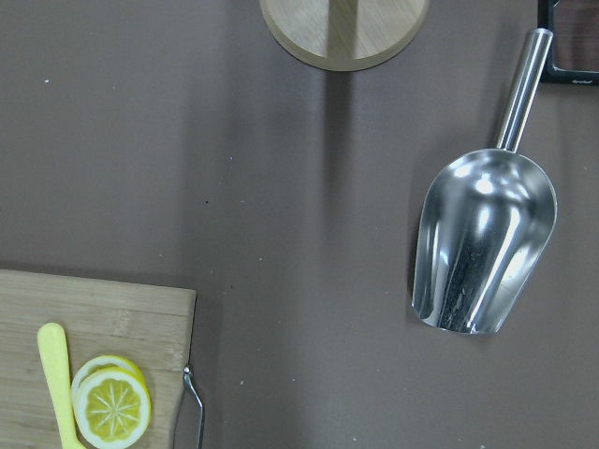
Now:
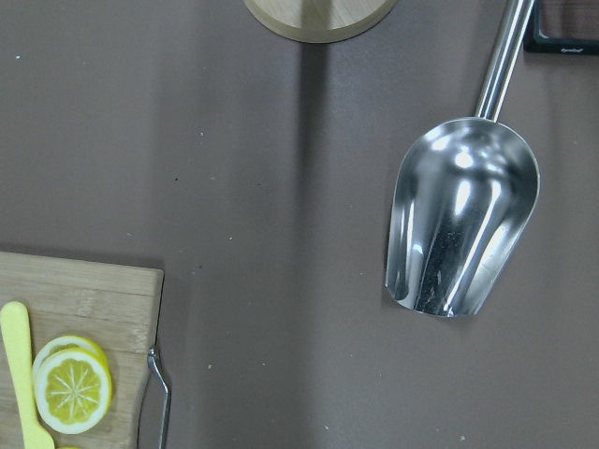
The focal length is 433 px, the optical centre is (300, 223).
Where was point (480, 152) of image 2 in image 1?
[500, 179]
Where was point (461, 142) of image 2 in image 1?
[482, 170]
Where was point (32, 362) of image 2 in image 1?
[70, 381]
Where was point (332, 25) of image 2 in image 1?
[357, 55]
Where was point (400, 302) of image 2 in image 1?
[424, 320]
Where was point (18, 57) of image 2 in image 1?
[47, 81]
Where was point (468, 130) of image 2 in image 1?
[489, 159]
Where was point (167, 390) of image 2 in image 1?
[201, 406]
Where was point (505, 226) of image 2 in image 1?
[524, 250]
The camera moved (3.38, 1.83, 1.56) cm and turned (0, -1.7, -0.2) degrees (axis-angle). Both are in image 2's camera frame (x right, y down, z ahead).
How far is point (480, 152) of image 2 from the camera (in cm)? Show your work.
Same point in image 1: (500, 179)
Lens distortion: small
Corrected for the turn = (500, 179) rotated by (0, 1.7, 0.2) degrees = (516, 179)
Parallax in x = 516 − 480 = 36 px
Pixels from centre = 516 − 300 = 216 px
Depth = (focal length × move right − pixels from centre × move ahead) ÷ parallax = (433 × 3.38 − 216 × 1.56) ÷ 36 = (1463.54 − 336.96) ÷ 36 = 1126.58 ÷ 36 = 31.3 cm
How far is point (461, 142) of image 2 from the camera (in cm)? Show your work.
Same point in image 1: (482, 170)
Lens distortion: small
Corrected for the turn = (482, 170) rotated by (0, 1.7, 0.2) degrees = (498, 170)
Parallax in x = 498 − 461 = 37 px
Pixels from centre = 498 − 300 = 198 px
Depth = (focal length × move right − pixels from centre × move ahead) ÷ parallax = (433 × 3.38 − 198 × 1.56) ÷ 37 = (1463.54 − 308.88) ÷ 37 = 1154.66 ÷ 37 = 31.2 cm
